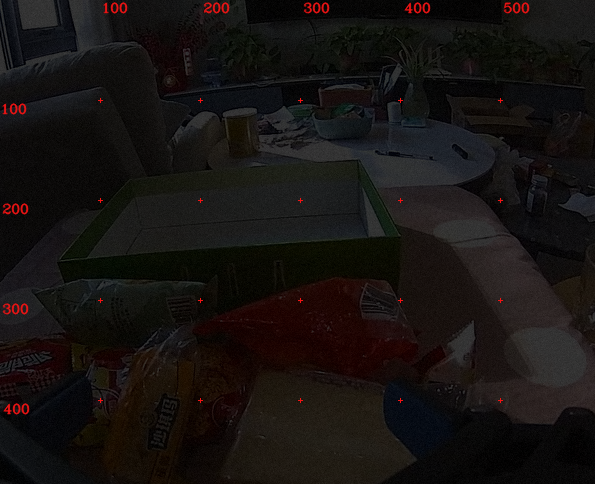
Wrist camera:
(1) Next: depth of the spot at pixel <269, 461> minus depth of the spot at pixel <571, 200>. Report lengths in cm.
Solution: approx. -78.3 centimetres
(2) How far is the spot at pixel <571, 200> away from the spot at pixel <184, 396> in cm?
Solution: approx. 108.0 centimetres
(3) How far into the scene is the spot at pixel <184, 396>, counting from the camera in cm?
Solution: approx. 21.1 centimetres
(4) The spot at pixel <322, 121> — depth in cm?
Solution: approx. 116.7 centimetres
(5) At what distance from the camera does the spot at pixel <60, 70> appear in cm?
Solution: approx. 64.5 centimetres
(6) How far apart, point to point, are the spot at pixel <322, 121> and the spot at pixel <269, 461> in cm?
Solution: approx. 107.2 centimetres
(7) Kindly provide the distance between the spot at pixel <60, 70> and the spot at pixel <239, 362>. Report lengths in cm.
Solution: approx. 64.7 centimetres
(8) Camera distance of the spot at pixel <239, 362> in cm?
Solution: approx. 25.6 centimetres
